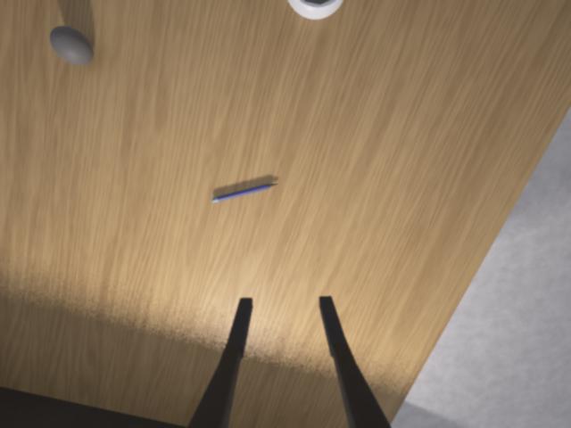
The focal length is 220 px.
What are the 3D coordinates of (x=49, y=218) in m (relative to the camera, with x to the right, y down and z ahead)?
(-0.396, 0.007, 0.377)

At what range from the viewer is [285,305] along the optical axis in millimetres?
424

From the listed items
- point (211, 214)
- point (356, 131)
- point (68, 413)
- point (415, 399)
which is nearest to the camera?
point (356, 131)

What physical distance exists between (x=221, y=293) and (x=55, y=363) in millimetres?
368

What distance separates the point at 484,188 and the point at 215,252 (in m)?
0.472

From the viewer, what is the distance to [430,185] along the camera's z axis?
1.235 feet

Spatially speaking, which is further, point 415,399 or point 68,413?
point 415,399

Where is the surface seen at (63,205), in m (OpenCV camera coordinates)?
(-0.368, -0.014, 0.373)

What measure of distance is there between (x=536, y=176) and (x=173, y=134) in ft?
5.058

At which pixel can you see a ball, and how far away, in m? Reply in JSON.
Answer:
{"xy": [71, 45], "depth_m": 0.288}

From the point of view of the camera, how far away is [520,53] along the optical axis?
0.333 metres

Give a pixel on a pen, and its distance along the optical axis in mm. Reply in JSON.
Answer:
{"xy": [243, 193], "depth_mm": 365}

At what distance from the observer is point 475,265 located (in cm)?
41.2

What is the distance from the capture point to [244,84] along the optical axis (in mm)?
336

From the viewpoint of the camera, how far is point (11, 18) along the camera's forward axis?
312 millimetres

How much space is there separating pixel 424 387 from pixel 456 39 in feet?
5.724

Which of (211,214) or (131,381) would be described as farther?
(131,381)

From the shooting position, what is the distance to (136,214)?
37.8 cm

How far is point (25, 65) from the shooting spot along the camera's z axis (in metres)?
0.325
